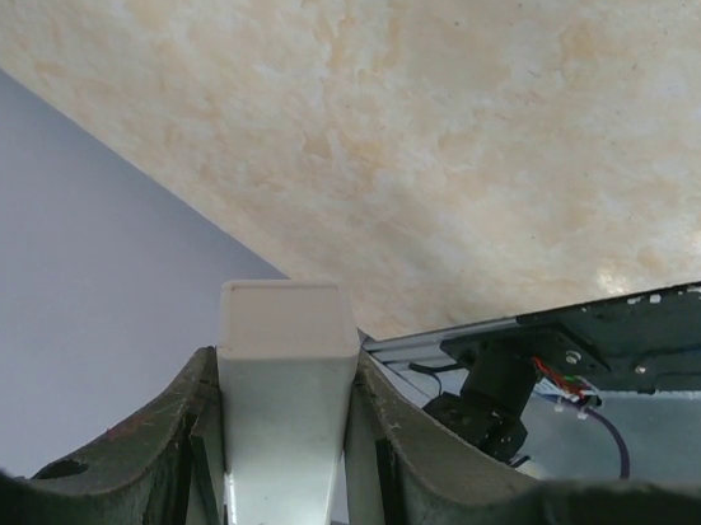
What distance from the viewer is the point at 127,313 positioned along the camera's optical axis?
73.3 centimetres

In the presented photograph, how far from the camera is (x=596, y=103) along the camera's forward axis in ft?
0.98

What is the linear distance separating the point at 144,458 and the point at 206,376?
4.2 cm

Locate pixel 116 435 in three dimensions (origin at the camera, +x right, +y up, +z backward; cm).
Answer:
(-3.6, -2.6, -8.0)

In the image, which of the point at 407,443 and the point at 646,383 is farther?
the point at 646,383

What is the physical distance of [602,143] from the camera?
31.8 centimetres

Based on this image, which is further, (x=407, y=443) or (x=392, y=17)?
(x=392, y=17)

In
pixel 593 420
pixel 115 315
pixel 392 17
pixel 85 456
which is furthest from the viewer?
pixel 115 315

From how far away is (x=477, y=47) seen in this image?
1.003 feet

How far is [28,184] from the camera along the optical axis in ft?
2.35

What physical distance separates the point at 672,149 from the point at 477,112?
0.10 m

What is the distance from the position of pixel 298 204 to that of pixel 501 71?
295mm

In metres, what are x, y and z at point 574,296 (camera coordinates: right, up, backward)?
(0.178, -0.028, -0.455)

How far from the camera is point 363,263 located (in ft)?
1.99

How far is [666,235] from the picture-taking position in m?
0.35

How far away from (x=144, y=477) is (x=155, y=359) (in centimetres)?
72.5

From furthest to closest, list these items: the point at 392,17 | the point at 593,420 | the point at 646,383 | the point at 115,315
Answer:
the point at 115,315
the point at 593,420
the point at 646,383
the point at 392,17

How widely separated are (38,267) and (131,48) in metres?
0.37

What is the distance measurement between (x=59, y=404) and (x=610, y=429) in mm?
658

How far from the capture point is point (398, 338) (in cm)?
74.4

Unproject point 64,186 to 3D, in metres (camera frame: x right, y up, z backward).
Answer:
(-0.400, 0.107, -0.735)

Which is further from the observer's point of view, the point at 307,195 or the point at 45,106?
the point at 45,106

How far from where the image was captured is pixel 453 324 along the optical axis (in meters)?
0.62
